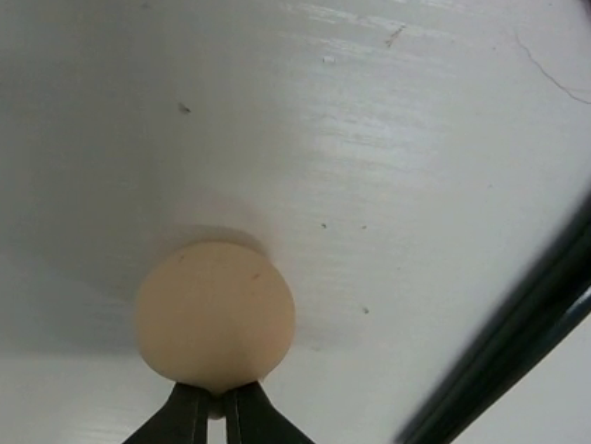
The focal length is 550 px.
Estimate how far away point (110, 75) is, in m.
0.101
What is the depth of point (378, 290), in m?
0.145
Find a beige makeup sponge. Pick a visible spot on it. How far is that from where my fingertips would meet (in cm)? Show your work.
Where the fingertips would meet: at (217, 368), depth ~ 14.9 cm
Beige makeup sponge: at (215, 308), depth ~ 11.9 cm
Forward = object depth - fingertip depth = 11.9 - 14.9 = -3.0 cm
Right of the fingertips ~ 0.0 cm
Down from the fingertips ~ -1.7 cm
Total distance = sqrt(forward**2 + right**2 + down**2) = sqrt((-3.0)**2 + 0.0**2 + (-1.7)**2) = 3.4 cm
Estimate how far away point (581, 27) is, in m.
0.097
